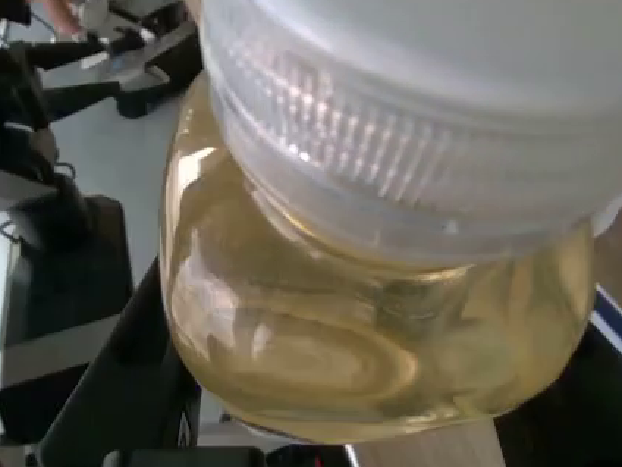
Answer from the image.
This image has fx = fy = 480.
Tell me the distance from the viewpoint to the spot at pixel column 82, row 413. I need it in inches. about 2.8 in
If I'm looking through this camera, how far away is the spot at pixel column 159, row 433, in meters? about 0.069 m
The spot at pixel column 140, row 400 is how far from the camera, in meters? about 0.072 m
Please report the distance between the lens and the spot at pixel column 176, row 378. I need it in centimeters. about 7.7 cm
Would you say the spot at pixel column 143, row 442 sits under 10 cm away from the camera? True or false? true
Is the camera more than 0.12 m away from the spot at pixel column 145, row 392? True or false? false
